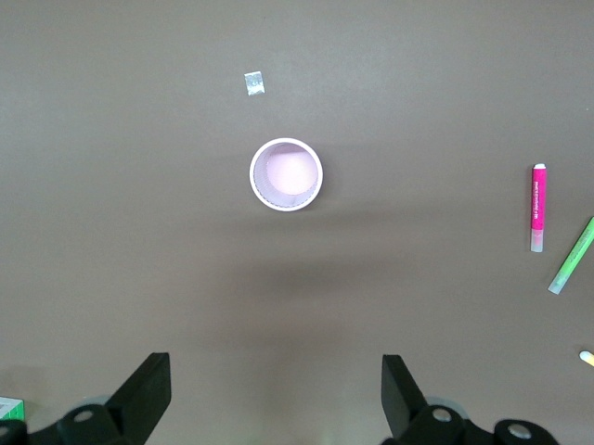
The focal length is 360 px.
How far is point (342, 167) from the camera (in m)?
0.53
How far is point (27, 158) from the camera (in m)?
0.55
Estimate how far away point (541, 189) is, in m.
0.52
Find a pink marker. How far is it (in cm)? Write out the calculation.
Pixel: (539, 171)
Endpoints: (536, 251), (539, 163)
Size in pixels = √((539 - 536)² + (251 - 163)²) = 88 px
Physical size ≈ 13.4 cm
Distance from the camera = focal length · physical size / size in pixels = 360 · 13.4 / 88 = 54.8 cm
